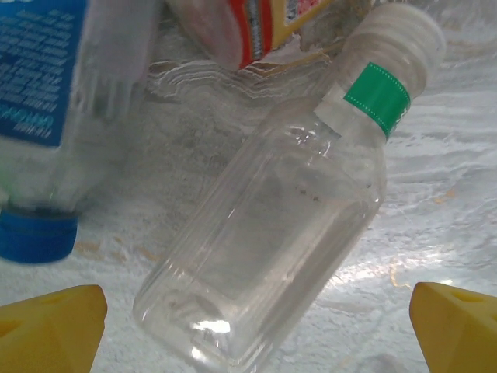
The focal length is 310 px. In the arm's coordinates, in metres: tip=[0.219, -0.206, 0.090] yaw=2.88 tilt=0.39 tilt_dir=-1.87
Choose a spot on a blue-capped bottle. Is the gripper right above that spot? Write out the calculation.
Blue-capped bottle: at (74, 57)
Spot straight below the gripper: (254, 242)
Error right in the picture ≈ -0.063 m
Error up in the picture ≈ 0.080 m
Picture right, in the arm's axes = (cos(yaw), sin(yaw)) = (cos(2.88), sin(2.88)) = (-0.966, 0.259)
Picture up, in the arm's axes = (-sin(yaw), cos(yaw)) = (-0.259, -0.966)
Move = error right * picture right + error up * picture up = -0.063 * (-0.966, 0.259) + 0.080 * (-0.259, -0.966) = (0.040, -0.094) m
New position = tip + move = (0.219, -0.206) + (0.040, -0.094) = (0.259, -0.300) m
Length of the move = sqrt(0.040^2 + (-0.094)^2) = 0.102 m
Lined up (within 0.02 m)? 0.102 >= 0.02, so no
